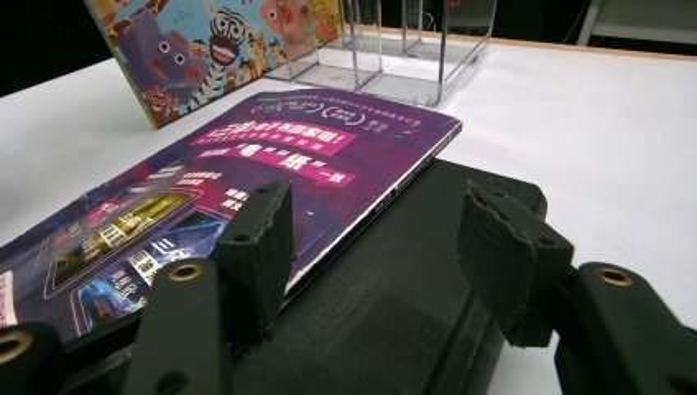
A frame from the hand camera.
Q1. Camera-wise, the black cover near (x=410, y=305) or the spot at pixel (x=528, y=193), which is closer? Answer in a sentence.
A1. Checking the black cover near (x=410, y=305) against the spot at pixel (x=528, y=193), the one with less depth is the black cover near (x=410, y=305).

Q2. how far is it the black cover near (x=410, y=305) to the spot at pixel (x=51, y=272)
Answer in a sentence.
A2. The spot at pixel (x=51, y=272) lies at a distance from the black cover near (x=410, y=305) of about 0.154m.

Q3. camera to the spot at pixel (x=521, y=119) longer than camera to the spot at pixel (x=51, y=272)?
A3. Yes.

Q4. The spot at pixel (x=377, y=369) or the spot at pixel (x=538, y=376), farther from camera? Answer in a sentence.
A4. Checking the spot at pixel (x=377, y=369) against the spot at pixel (x=538, y=376), the farther from the camera turns out to be the spot at pixel (x=538, y=376).

